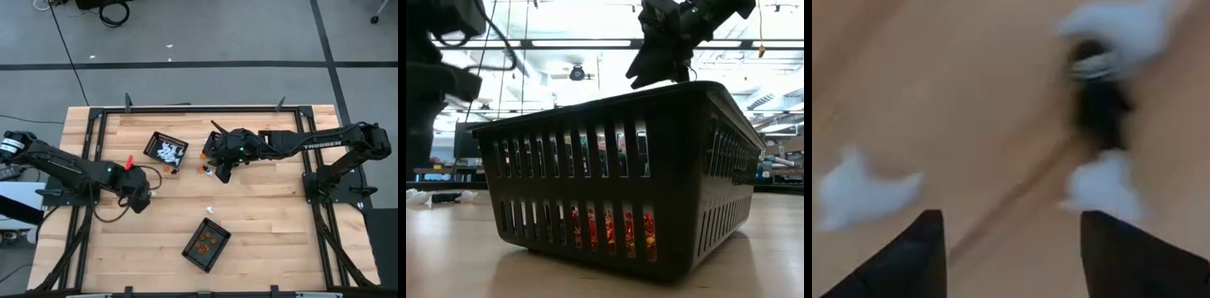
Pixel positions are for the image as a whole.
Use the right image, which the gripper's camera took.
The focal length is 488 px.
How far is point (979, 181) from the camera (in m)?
0.158
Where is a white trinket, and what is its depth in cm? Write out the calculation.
Location: (862, 190)
Opposite edges: (818, 182), (896, 211)
Size in the image = sqrt((896 - 818)^2 + (211 - 182)^2) = 83 px
True size ≈ 2.6 cm
Distance from the camera = focal length * true size / size in the image = 488 * 2.6 / 83 = 15.3 cm
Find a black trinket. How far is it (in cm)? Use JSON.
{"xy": [1097, 110], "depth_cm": 14.7}
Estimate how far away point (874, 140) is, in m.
0.156
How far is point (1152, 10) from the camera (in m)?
0.140
